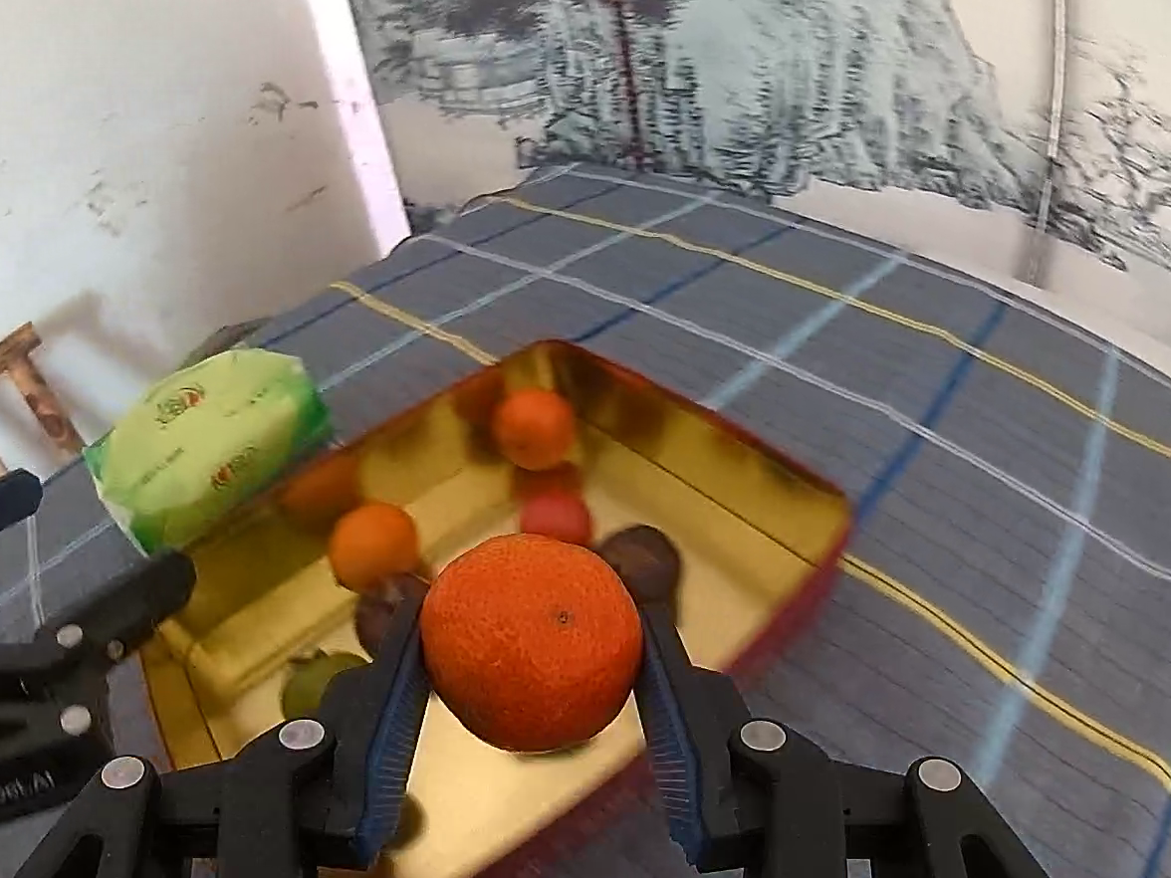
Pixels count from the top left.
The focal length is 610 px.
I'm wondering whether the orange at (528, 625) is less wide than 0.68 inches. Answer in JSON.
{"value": false}
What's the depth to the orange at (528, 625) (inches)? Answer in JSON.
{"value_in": 3.9}
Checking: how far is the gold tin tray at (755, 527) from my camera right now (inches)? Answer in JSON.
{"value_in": 9.9}
